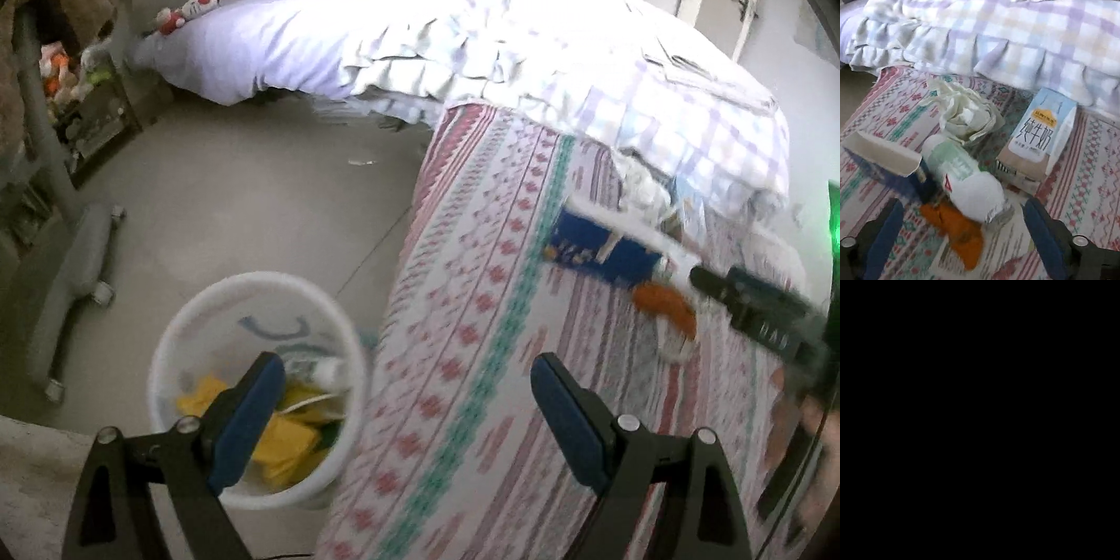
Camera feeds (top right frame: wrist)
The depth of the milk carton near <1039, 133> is 19.3 cm.
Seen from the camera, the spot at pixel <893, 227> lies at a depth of 8.8 cm.
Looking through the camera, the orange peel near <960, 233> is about 14.6 cm away.
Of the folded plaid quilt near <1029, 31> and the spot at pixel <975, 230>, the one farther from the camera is the folded plaid quilt near <1029, 31>.
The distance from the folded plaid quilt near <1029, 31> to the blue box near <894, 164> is 20.2 cm.
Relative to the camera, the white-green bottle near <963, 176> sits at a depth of 15.6 cm.
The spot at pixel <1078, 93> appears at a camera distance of 21.6 cm.
